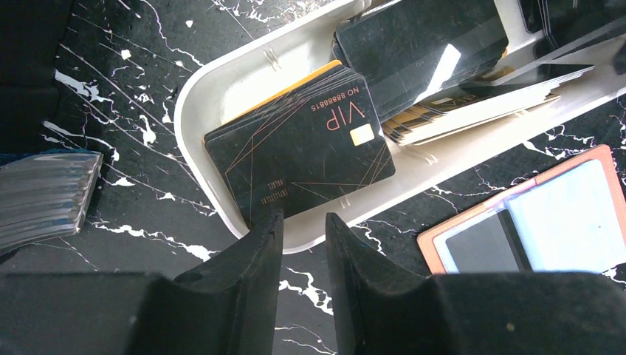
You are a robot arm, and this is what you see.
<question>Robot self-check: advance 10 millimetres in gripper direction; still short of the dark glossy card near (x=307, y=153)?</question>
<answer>yes</answer>
